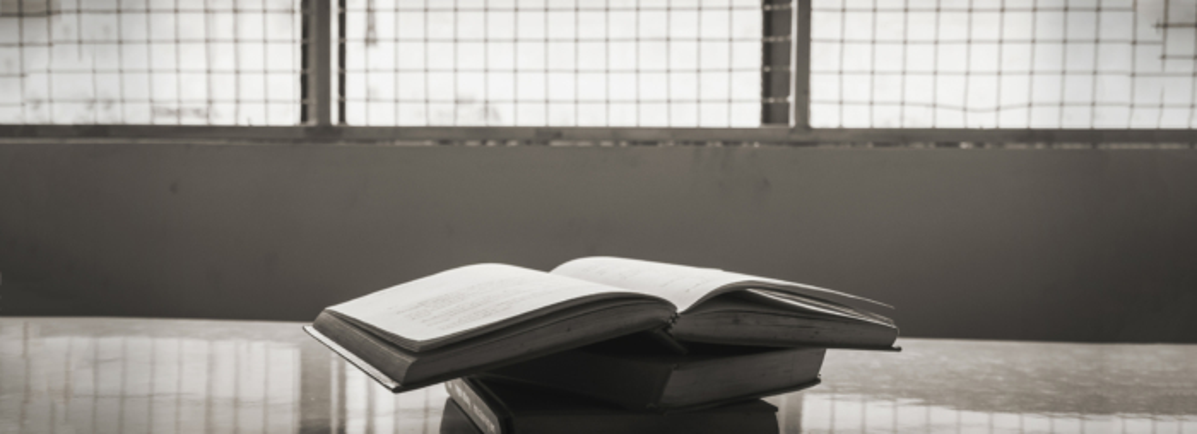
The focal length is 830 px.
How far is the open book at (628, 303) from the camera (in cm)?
53.0
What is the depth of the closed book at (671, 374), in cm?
54.3
